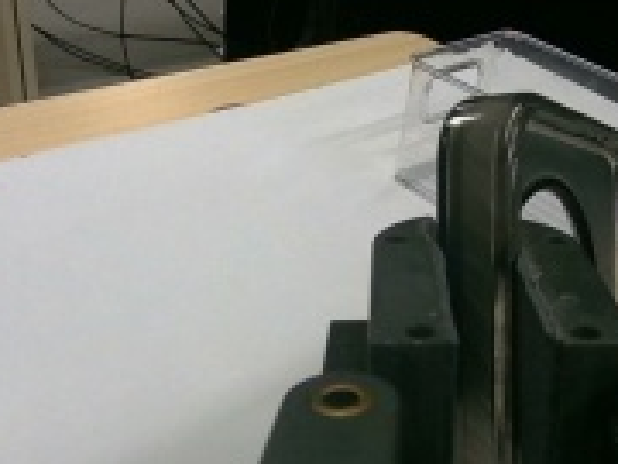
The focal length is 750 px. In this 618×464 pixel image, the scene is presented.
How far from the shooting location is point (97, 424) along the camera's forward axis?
0.884 ft

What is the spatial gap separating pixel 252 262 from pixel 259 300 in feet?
0.09

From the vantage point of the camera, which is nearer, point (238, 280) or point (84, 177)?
point (238, 280)

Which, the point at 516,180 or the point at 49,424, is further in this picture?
the point at 49,424

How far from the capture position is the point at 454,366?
0.255 ft

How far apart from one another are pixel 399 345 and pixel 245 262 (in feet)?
0.90

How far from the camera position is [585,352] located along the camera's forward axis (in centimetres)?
7.3

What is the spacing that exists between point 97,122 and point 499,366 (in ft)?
1.41

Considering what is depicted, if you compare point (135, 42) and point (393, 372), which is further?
point (135, 42)

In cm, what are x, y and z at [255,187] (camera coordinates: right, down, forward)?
(-2.7, -2.4, 40.4)

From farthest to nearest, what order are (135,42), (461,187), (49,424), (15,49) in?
(135,42)
(15,49)
(49,424)
(461,187)

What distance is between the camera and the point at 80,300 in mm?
321

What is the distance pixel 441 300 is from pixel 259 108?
409 mm

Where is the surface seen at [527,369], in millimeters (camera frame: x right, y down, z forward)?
(25, 16, 84)

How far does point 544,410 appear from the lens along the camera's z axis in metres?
0.08

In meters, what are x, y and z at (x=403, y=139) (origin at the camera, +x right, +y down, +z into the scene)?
(0.053, -0.051, 0.412)

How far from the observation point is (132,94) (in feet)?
1.70

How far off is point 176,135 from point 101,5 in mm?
1874

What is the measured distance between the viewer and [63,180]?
39.2 cm

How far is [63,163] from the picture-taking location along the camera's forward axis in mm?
406

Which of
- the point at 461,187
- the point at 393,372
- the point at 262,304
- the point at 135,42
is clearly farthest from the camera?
the point at 135,42

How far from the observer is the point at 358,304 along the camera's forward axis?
1.098ft
